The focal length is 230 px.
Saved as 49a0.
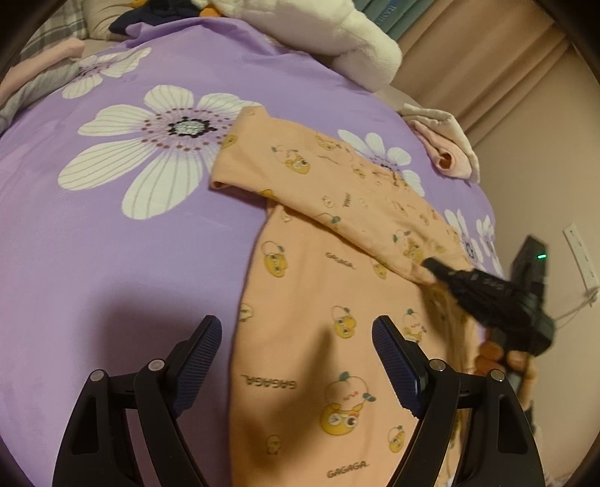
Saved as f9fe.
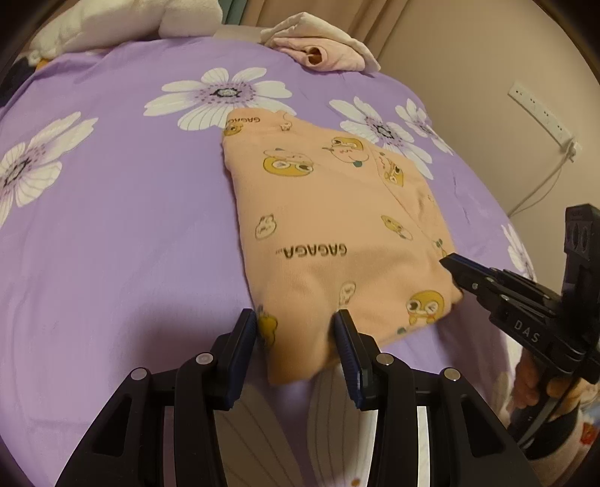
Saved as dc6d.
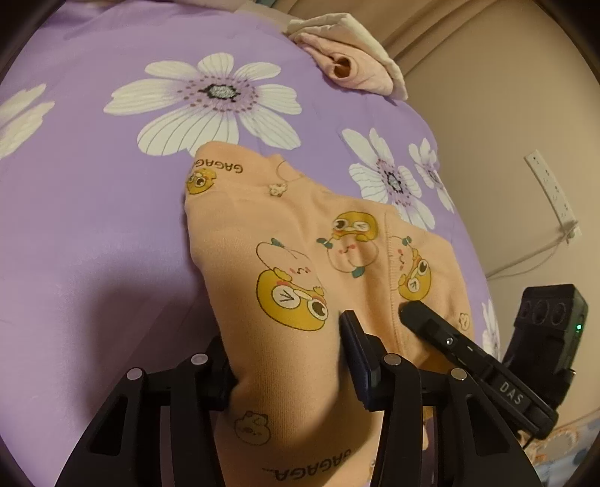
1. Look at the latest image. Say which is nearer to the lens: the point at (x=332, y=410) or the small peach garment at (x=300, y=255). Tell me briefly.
The point at (x=332, y=410) is closer.
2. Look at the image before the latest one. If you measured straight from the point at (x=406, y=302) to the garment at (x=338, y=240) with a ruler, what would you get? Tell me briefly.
About 2.4 inches, straight-line.
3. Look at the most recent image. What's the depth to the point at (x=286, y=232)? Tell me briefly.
Around 5.1 inches.
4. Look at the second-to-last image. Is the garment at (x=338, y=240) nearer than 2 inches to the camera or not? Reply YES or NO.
NO.
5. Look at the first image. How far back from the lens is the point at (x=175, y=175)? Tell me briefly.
Approximately 6.4 inches.
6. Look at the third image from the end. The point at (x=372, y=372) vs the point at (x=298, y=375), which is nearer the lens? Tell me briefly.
The point at (x=298, y=375) is nearer.
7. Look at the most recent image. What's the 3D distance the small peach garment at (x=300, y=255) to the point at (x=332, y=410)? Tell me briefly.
Best guess: 3.1 inches.
